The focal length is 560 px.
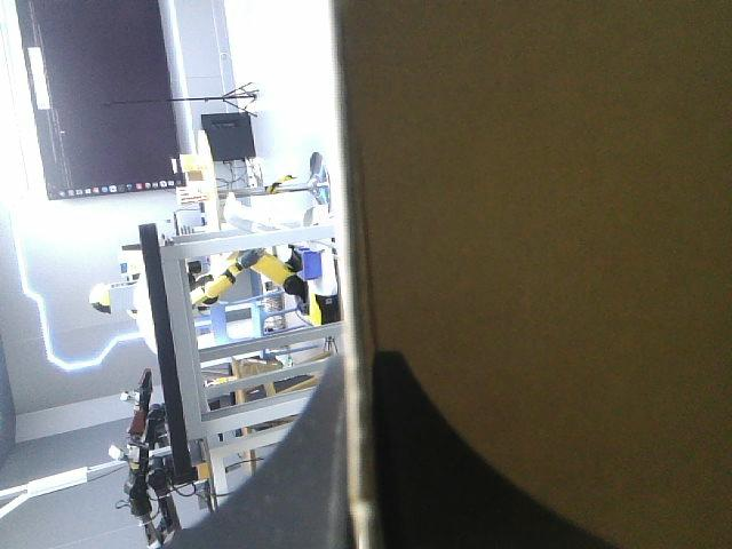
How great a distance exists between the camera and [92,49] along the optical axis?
5.339 metres

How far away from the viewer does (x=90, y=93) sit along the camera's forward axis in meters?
5.337

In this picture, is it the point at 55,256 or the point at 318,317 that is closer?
the point at 318,317

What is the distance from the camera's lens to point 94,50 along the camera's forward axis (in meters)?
5.342

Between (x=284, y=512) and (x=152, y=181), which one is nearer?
(x=284, y=512)

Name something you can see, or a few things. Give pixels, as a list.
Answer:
- box (549, 229)

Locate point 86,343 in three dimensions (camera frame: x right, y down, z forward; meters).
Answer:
(-2.531, 0.895, 5.249)

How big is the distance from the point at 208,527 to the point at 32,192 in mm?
6016

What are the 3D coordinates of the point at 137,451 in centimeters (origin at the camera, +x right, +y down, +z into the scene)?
(-78.8, 72.2, 201.0)

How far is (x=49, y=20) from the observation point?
5.287m

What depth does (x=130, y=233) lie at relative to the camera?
534.7 centimetres

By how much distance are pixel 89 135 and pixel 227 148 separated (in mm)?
1291

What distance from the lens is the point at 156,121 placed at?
17.775ft

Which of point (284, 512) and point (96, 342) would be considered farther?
point (96, 342)

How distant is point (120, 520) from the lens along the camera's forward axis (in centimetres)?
373.3

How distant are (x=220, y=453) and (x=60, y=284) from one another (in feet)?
13.159

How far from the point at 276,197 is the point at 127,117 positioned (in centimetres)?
211.7

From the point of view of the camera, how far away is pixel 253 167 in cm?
517.4
